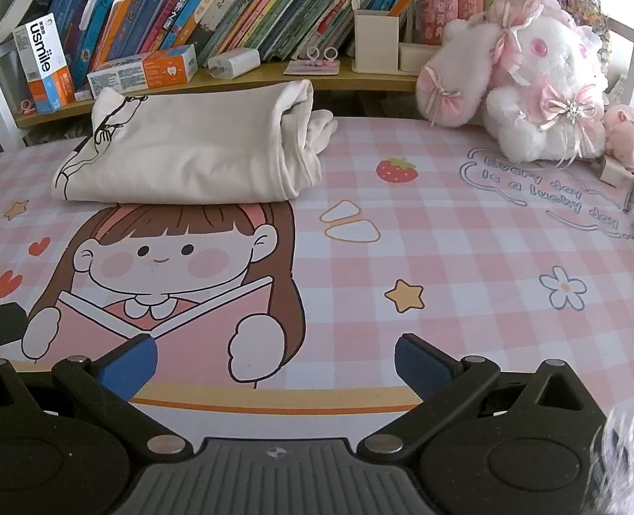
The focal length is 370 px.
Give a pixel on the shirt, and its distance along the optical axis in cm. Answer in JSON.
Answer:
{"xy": [192, 151], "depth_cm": 28.6}

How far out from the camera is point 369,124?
0.39 meters

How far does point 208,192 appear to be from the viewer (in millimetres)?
277

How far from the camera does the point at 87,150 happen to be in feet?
1.00

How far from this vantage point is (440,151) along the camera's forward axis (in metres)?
0.35

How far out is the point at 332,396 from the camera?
0.607 ft

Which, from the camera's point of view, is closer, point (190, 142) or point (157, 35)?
point (190, 142)

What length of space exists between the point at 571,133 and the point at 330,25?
30.9cm

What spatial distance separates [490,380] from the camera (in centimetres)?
7.5

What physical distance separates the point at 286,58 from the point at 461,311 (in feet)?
1.28

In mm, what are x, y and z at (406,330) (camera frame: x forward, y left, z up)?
(212, -54, -43)

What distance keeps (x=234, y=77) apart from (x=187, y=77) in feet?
0.20

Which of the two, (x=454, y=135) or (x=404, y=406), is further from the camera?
(x=454, y=135)

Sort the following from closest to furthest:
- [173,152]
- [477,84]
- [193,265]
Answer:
[193,265], [173,152], [477,84]

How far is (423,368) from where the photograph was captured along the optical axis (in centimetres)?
10.9

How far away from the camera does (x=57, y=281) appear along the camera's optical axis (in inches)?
9.38

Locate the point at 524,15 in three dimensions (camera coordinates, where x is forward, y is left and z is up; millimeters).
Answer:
(266, -216, 235)

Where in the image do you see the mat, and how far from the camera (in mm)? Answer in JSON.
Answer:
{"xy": [460, 254], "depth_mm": 253}

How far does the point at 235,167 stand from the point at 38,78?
14.49 inches
